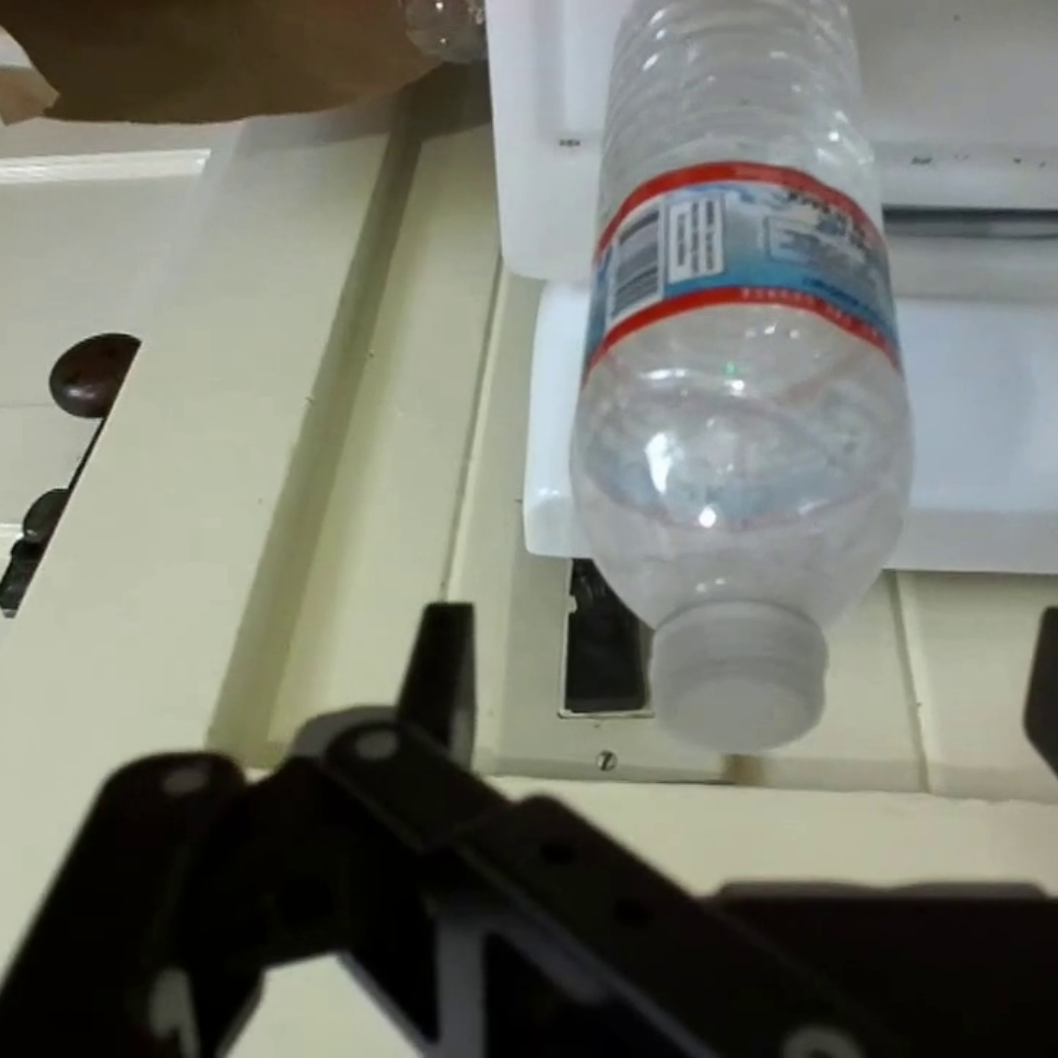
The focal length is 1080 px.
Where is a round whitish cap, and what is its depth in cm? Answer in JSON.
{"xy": [738, 676], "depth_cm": 17.1}
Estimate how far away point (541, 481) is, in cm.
35.3
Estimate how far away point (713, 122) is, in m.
0.22
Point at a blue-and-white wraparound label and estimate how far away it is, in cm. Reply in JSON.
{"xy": [751, 266], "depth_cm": 18.7}
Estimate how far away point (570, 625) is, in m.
0.36
